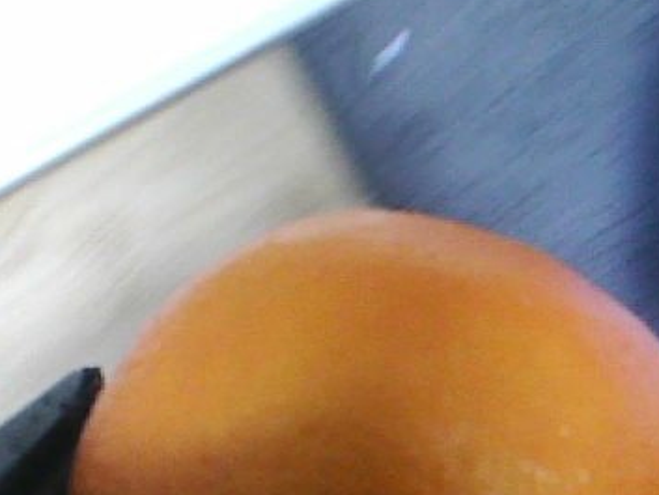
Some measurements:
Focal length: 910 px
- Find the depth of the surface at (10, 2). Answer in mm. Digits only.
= 219
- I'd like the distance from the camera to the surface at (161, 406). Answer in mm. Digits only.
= 87
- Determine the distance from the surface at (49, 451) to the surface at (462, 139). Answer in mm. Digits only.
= 134
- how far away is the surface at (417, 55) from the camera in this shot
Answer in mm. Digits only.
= 212
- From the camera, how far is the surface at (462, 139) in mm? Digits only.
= 208
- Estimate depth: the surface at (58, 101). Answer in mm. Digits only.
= 213
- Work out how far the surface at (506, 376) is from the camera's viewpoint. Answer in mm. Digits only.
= 81
